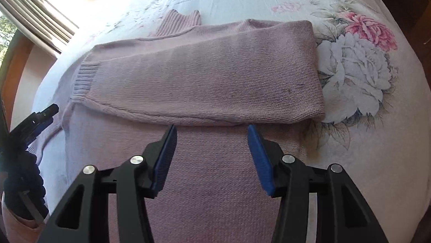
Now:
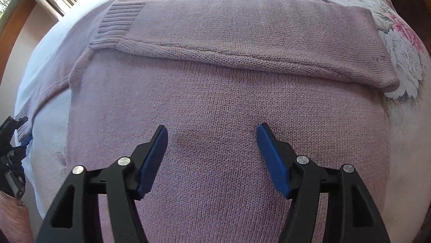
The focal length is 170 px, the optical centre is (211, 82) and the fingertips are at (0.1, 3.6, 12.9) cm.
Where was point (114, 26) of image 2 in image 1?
[82, 85]
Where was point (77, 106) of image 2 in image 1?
[68, 153]
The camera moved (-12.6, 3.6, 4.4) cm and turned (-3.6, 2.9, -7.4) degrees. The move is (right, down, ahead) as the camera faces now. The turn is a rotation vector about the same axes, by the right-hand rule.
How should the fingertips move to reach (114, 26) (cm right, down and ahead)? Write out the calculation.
In image 1: (82, 85)
Lens distortion: too large to triangulate
Estimated depth ≈ 20.4 cm
Right of the camera ≈ -13.9 cm
Down from the camera ≈ -8.0 cm
Offset = (right, down, depth) − fingertips = (-13.9, -8.0, 20.4) − (0.1, 3.6, 12.9) = (-14.0, -11.6, 7.5) cm
Between the fingers? no
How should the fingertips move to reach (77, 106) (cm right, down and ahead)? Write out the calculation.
In image 1: (68, 153)
Lens distortion: too large to triangulate
Estimated depth ≈ 18.6 cm
Right of the camera ≈ -19.4 cm
Down from the camera ≈ 3.5 cm
Offset = (right, down, depth) − fingertips = (-19.4, 3.5, 18.6) − (0.1, 3.6, 12.9) = (-19.5, -0.1, 5.7) cm
Between the fingers? no
